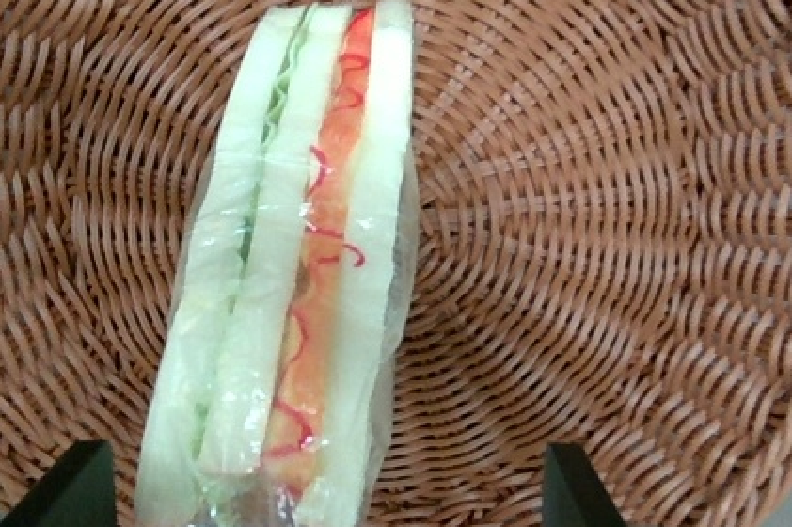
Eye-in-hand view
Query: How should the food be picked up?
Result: Grip it gently by its sides so the soft bread isn't squashed.
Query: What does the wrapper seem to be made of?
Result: Clear, thin plastic
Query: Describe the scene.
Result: A wrapped sandwich with white bread and green and orange-red fillings lies in a brown woven basket. Two dark gripper fingertips show at the bottom of the view. The rest of the basket in view looks empty.
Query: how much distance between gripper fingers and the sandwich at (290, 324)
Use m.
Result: 0.031 metres
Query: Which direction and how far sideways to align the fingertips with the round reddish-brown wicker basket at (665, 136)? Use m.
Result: Right: 0.106 metres
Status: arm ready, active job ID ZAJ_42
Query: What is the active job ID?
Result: ZAJ_42
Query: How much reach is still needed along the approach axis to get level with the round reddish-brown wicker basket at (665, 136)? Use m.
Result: 0.095 metres
